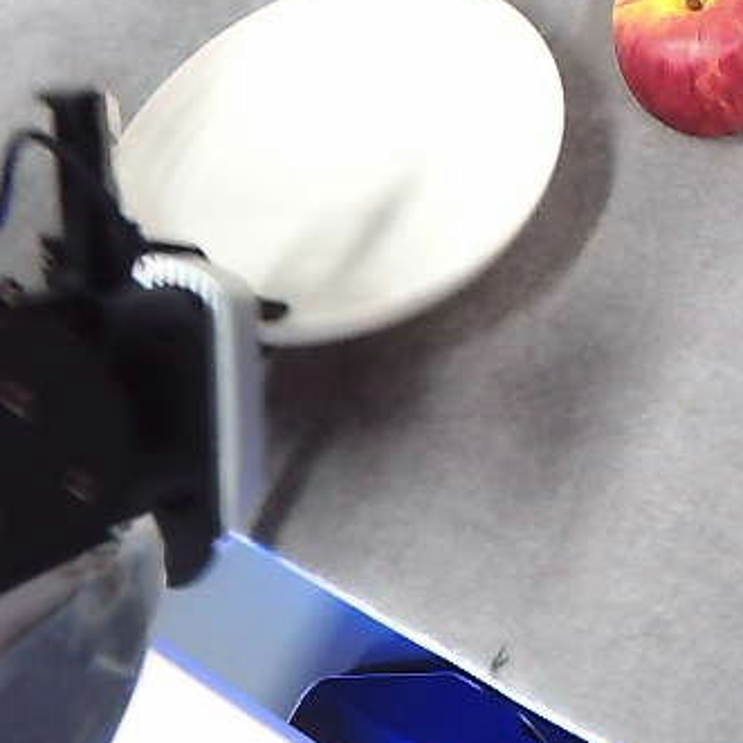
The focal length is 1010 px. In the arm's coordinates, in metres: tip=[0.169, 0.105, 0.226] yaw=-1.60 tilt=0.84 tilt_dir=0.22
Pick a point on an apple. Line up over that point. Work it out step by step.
Apple: pixel (710, 25)
Spot straight below the gripper: (690, 720)
Gap right in the image ≈ 0.029 m
Gap up in the image ≈ 0.217 m
Image right, in the arm's axes = (cos(yaw), sin(yaw)) = (cos(-1.60), sin(-1.60)) = (-0.029, -1.000)
Image up, in the arm's axes = (-sin(yaw), cos(yaw)) = (1.000, -0.029)
Move = gap right * image right + gap up * image up = 0.029 * (-0.029, -1.000) + 0.217 * (1.000, -0.029) = (0.216, -0.035) m
Goal = tip + move = (0.169, 0.105) + (0.216, -0.035) = (0.385, 0.070) m
Length of the move = sqrt(0.216^2 + (-0.035)^2) = 0.219 m
Already lined up (within 0.02 m)? 0.219 >= 0.02, so no
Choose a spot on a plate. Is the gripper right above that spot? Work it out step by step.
Plate: pixel (362, 138)
Spot straight below the gripper: (690, 720)
Gap right in the image ≈ -0.129 m
Gap up in the image ≈ 0.248 m
Image right, in the arm's axes = (cos(yaw), sin(yaw)) = (cos(-1.60), sin(-1.60)) = (-0.029, -1.000)
Image up, in the arm's axes = (-sin(yaw), cos(yaw)) = (1.000, -0.029)
Move = gap right * image right + gap up * image up = -0.129 * (-0.029, -1.000) + 0.248 * (1.000, -0.029) = (0.252, 0.122) m
Goal = tip + move = (0.169, 0.105) + (0.252, 0.122) = (0.421, 0.227) m
Length of the move = sqrt(0.252^2 + 0.122^2) = 0.280 m
Lined up (within 0.02 m)? 0.280 >= 0.02, so no
